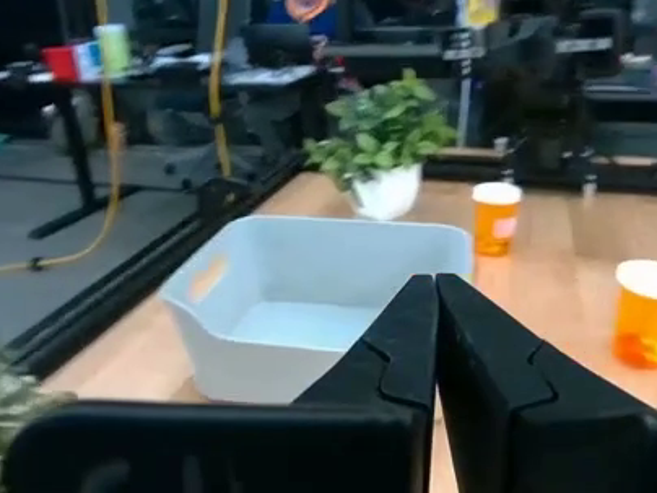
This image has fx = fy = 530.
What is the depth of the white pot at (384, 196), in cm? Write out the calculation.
Physical size ≈ 7.7 cm
Edge pixels: (355, 203), (418, 188)
Apparent size = √((418 − 355)² + (203 − 188)²) = 65 px
Distance = focal length × physical size ÷ apparent size = 530 × 7.7 ÷ 65 = 62.8 cm
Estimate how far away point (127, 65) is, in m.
2.233
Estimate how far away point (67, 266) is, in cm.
222.7
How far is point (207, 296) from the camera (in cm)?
38.3
